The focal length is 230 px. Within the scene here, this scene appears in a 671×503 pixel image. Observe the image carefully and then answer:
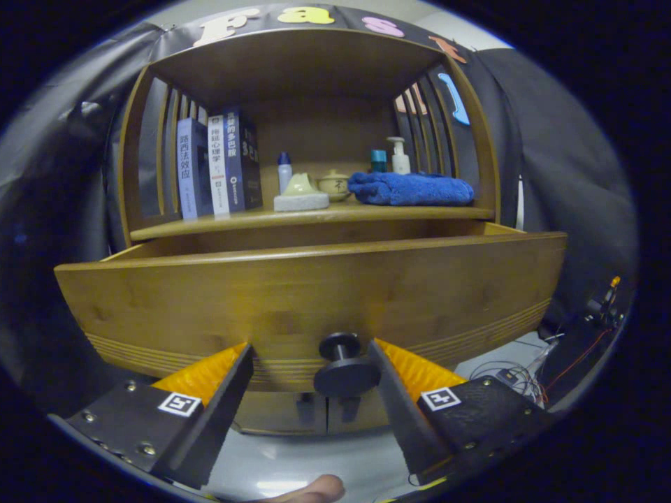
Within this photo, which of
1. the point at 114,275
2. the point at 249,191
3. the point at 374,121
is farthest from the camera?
the point at 374,121

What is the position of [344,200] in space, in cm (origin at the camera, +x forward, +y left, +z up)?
(49.4, -2.1, 13.0)

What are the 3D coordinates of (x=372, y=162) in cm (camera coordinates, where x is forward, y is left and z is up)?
(51.4, -9.4, 24.7)

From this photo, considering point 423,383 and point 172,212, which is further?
point 172,212

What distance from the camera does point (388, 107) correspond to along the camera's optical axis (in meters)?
0.544

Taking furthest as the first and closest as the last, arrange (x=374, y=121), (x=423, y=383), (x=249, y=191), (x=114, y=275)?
(x=374, y=121)
(x=249, y=191)
(x=114, y=275)
(x=423, y=383)

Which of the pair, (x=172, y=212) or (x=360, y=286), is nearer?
(x=360, y=286)

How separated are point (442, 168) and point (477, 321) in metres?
0.368

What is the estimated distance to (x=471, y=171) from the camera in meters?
0.674

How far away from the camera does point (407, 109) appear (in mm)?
460

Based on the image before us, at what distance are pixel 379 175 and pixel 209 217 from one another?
274 millimetres

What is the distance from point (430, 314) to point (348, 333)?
63 millimetres

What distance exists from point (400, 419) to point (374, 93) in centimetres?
74.1

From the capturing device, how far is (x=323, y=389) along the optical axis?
11.3 cm

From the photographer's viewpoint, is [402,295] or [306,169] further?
[306,169]

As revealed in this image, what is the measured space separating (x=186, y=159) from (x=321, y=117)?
1.258ft

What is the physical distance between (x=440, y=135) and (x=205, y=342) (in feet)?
1.753

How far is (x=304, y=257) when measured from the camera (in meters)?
0.127

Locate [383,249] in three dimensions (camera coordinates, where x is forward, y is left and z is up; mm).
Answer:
(133, -28, 2)

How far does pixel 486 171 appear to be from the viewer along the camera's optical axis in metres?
0.281

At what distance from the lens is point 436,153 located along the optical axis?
411 millimetres

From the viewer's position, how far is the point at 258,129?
1.689 ft

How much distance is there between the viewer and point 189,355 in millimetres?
136
